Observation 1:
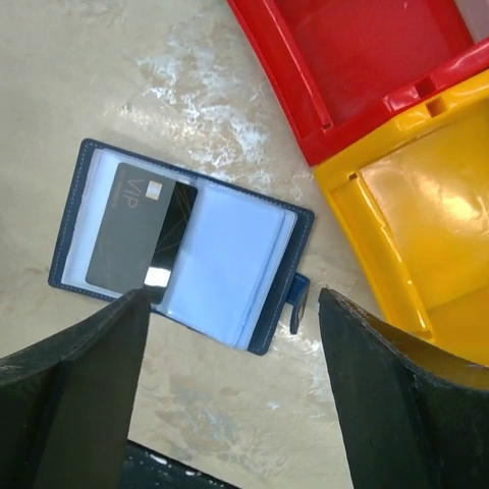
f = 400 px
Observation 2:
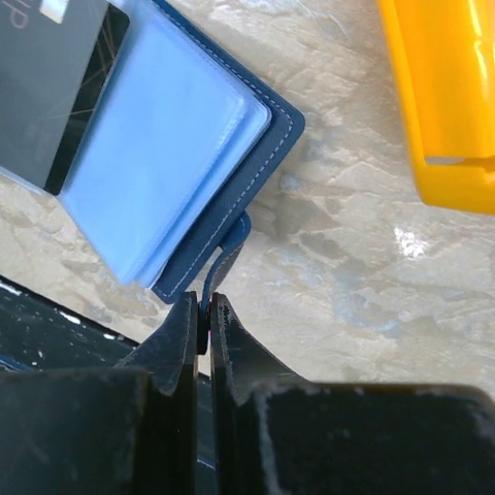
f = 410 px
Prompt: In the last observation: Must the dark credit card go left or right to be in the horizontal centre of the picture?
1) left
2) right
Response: 2

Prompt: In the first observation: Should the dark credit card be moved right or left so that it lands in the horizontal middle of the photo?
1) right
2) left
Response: 1

